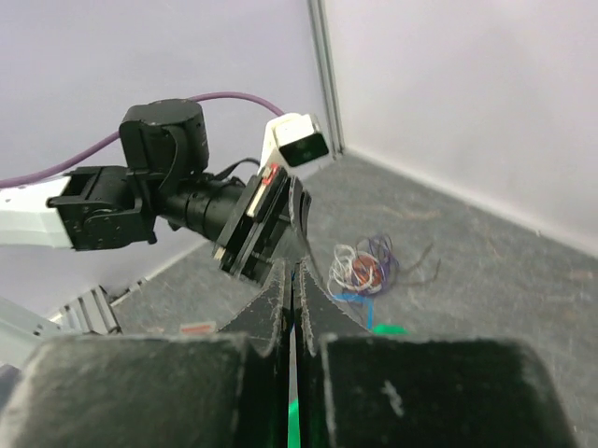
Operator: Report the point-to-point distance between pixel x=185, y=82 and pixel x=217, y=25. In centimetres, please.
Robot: Estimated: 13.2 cm.
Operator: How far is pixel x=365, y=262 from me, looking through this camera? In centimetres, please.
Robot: The camera is 70.8 cm from pixel x=365, y=262.
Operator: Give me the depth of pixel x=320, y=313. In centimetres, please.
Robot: Maybe 9.2 cm.
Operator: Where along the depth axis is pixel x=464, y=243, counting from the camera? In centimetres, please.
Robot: Depth: 69.5 cm.
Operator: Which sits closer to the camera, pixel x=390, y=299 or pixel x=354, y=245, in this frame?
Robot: Pixel x=390, y=299 sits closer.
